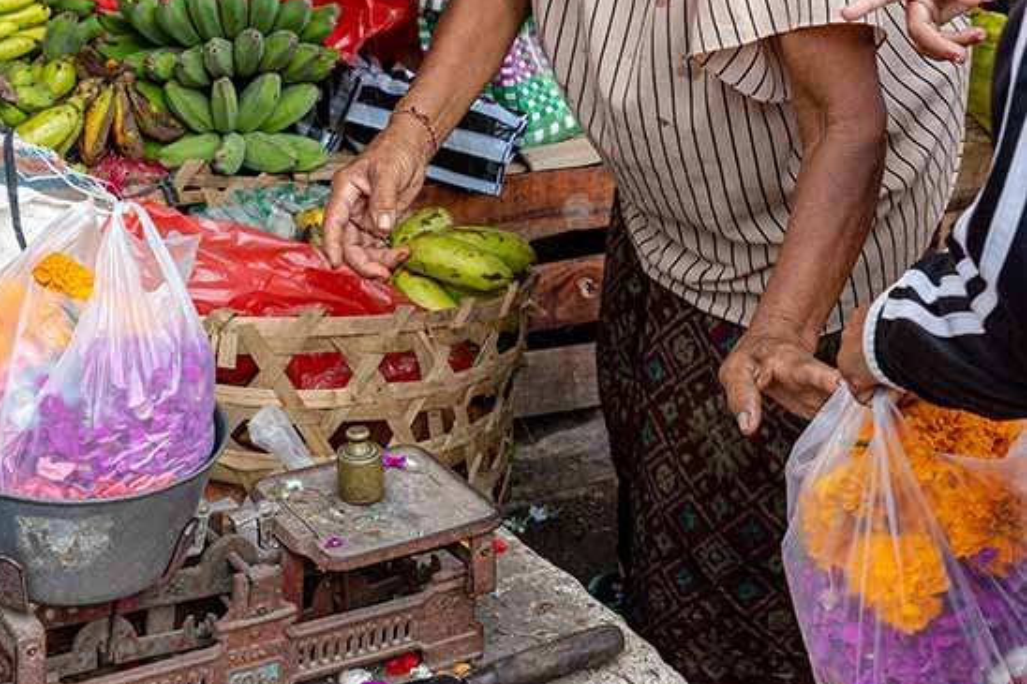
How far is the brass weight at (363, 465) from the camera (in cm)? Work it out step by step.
Endpoints: (360, 425), (360, 506)
True span ≈ 10.2 cm
Span in pixels = 506 − 425 = 81 px
Focal length ≈ 1970 px
Depth = focal length × true span ÷ span in pixels = 1970 × 10.2 ÷ 81 = 248.1 cm
